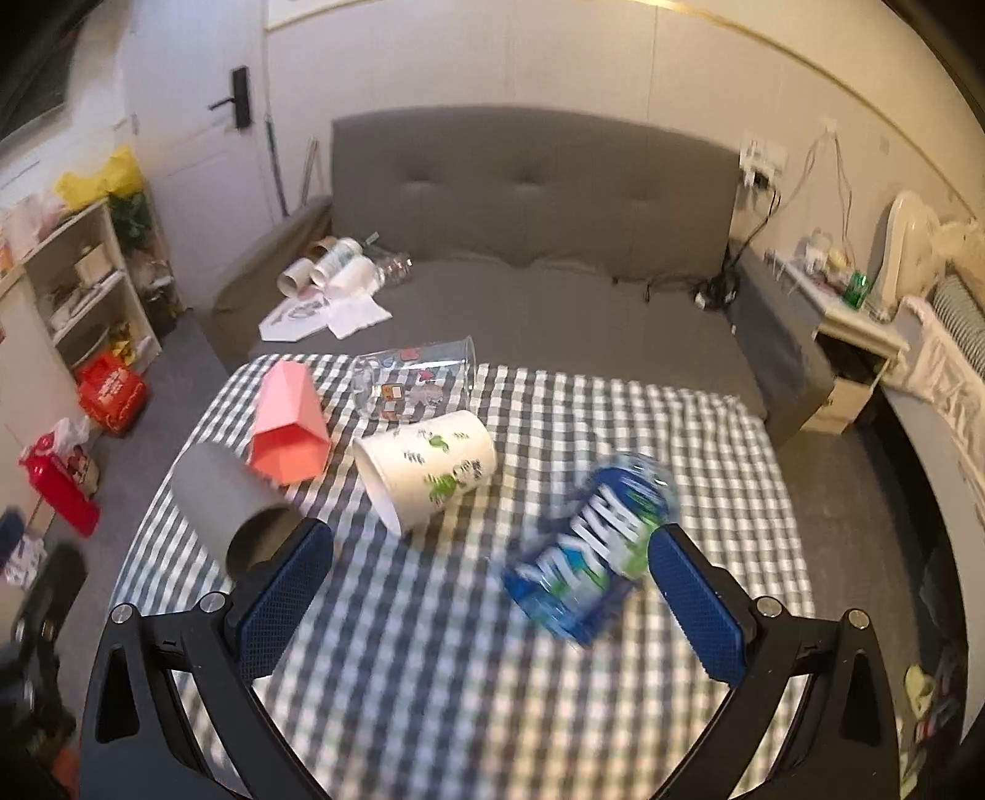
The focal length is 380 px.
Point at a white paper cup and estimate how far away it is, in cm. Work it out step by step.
Position in the image: (412, 468)
Edge pixels: (415, 423), (441, 509)
Size in the image = sqrt((441 - 415)^2 + (509 - 423)^2) = 90 px
Real size ≈ 5.7 cm
Depth = focal length * real size / size in the image = 380 * 5.7 / 90 = 24.1 cm
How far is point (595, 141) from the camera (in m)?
0.765
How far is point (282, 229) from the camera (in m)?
0.858
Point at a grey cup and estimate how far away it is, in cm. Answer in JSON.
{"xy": [241, 517], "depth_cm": 17.9}
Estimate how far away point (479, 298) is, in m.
0.859
